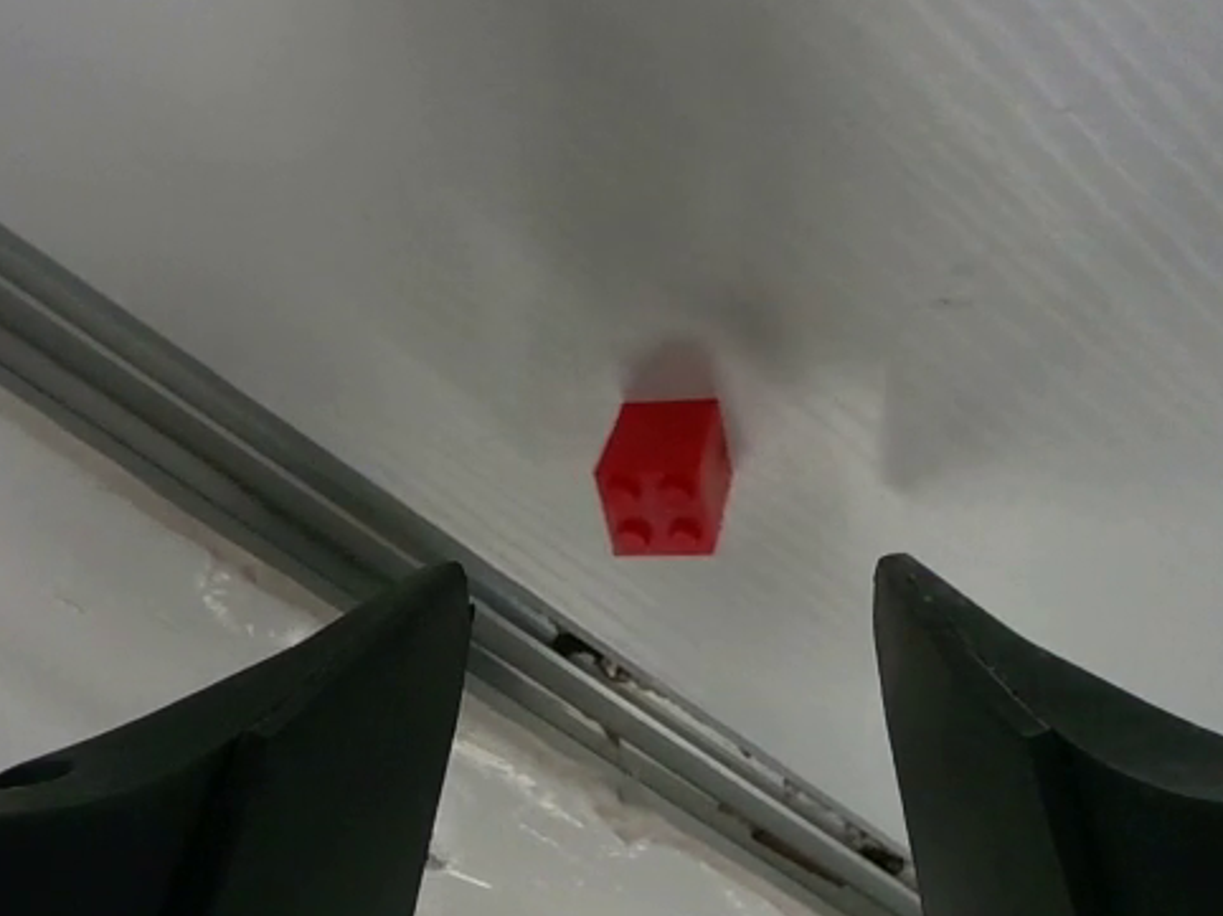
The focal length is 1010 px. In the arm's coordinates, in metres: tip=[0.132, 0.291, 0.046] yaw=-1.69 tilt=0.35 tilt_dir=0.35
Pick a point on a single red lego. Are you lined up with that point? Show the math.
Single red lego: pixel (666, 475)
Going straight down, the gripper lands at: (673, 568)
Error right in the image ≈ -0.001 m
Error up in the image ≈ 0.017 m
Image right, in the arm's axes = (cos(yaw), sin(yaw)) = (cos(-1.69), sin(-1.69)) = (-0.119, -0.993)
Image up, in the arm's axes = (-sin(yaw), cos(yaw)) = (0.993, -0.119)
Move = error right · image right + error up · image up = -0.001 · (-0.119, -0.993) + 0.017 · (0.993, -0.119) = (0.017, -0.001) m
Target = tip + move = (0.132, 0.291) + (0.017, -0.001) = (0.149, 0.290) m
Distance to move = √(0.017² + (-0.001)²) = 0.017 m
Lined up (within 0.02 m)? 0.017 < 0.02, so yes
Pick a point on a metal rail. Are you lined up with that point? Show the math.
Metal rail: pixel (143, 356)
Going straight down, the gripper lands at: (673, 568)
Error right in the image ≈ -0.096 m
Error up in the image ≈ 0.021 m
Image right, in the arm's axes = (cos(yaw), sin(yaw)) = (cos(-1.69), sin(-1.69)) = (-0.119, -0.993)
Image up, in the arm's axes = (-sin(yaw), cos(yaw)) = (0.993, -0.119)
Move = error right · image right + error up · image up = -0.096 · (-0.119, -0.993) + 0.021 · (0.993, -0.119) = (0.032, 0.093) m
Target = tip + move = (0.132, 0.291) + (0.032, 0.093) = (0.164, 0.384) m
Distance to move = √(0.032² + 0.093²) = 0.098 m
Lined up (within 0.02 m)? 0.098 ≥ 0.02, so no
